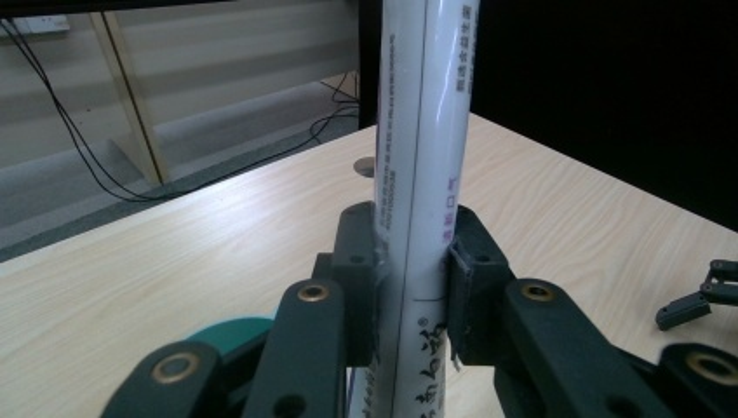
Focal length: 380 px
(1) Not the pixel distance, the real one: how far is the tube at (422, 166) from point (178, 392)? In cm, please.
Solution: about 5.7 centimetres
(2) I'd like the distance from the camera to the tube at (422, 166). In cm, please.
Solution: about 7.9 centimetres
(3) Hey, which is nearer the camera, point (274, 239) or point (161, 87)?
Solution: point (274, 239)
(4) Please report the distance between the lens and point (251, 364). In cm, please.
Solution: about 6.8 centimetres
(5) Camera-wise, point (239, 107) or point (173, 270), which is closer?
Solution: point (173, 270)
